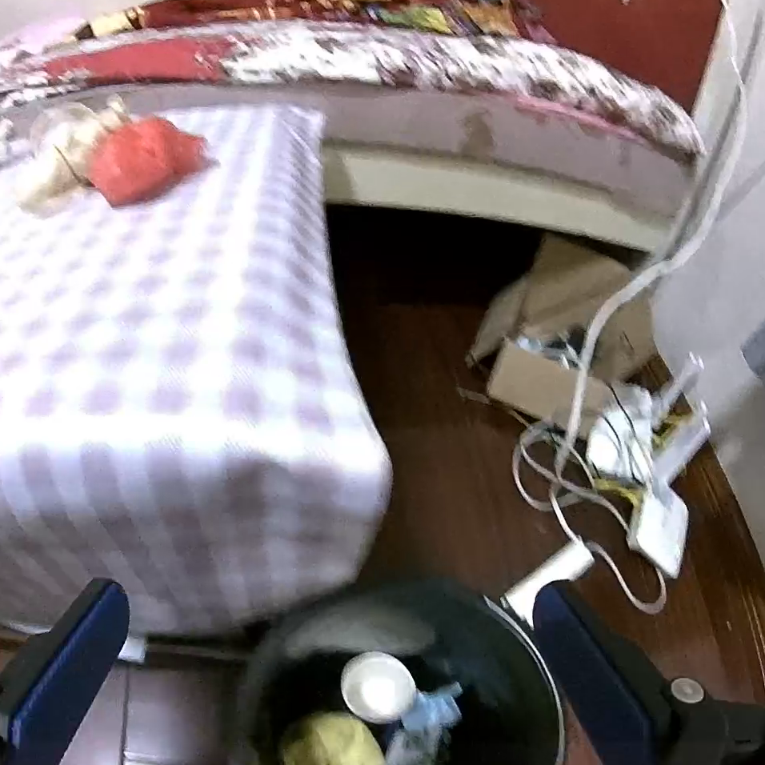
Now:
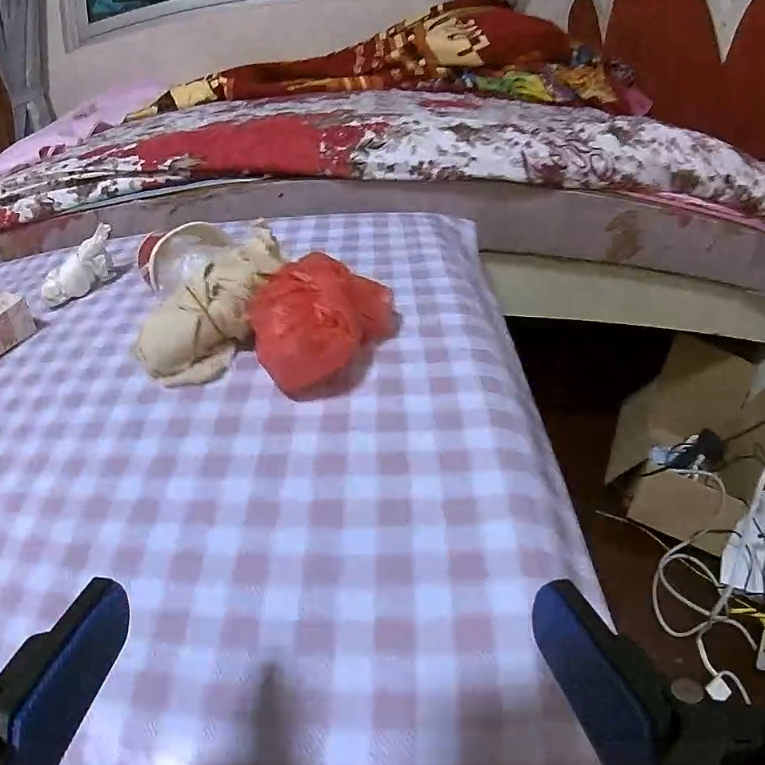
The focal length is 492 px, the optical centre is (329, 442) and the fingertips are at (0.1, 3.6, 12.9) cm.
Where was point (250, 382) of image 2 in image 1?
[91, 205]
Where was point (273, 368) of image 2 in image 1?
[103, 186]
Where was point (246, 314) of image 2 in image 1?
[93, 158]
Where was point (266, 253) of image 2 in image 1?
[114, 117]
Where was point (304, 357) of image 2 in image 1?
[125, 177]
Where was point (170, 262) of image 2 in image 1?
[47, 132]
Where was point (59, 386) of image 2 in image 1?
out of view
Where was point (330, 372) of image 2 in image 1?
[143, 187]
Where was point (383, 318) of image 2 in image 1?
[194, 156]
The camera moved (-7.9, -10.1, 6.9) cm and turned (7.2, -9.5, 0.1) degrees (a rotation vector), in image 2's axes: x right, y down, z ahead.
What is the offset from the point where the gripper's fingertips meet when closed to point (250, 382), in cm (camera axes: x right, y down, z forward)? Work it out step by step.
In image 1: (91, 205)
Lens distortion: too large to triangulate
Depth by eye ≈ 28.3 cm
Right of the camera = (x - centre x) * depth / focal length = (250 - 329) * 28.3 / 492 = -4.5 cm
Down from the camera = (y - centre y) * depth / focal length = (382 - 442) * 28.3 / 492 = -3.5 cm
Offset = (right, down, depth) - fingertips = (-4.5, -3.5, 28.3) - (0.1, 3.6, 12.9) = (-4.6, -7.1, 15.4) cm
Between the fingers? no
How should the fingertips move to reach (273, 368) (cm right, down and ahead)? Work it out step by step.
In image 1: (103, 186)
Lens distortion: too large to triangulate
Depth by eye ≈ 25.9 cm
Right of the camera = (x - centre x) * depth / focal length = (273 - 329) * 25.9 / 492 = -2.9 cm
Down from the camera = (y - centre y) * depth / focal length = (368 - 442) * 25.9 / 492 = -3.9 cm
Offset = (right, down, depth) - fingertips = (-2.9, -3.9, 25.9) - (0.1, 3.6, 12.9) = (-3.0, -7.5, 13.0) cm
Between the fingers? no
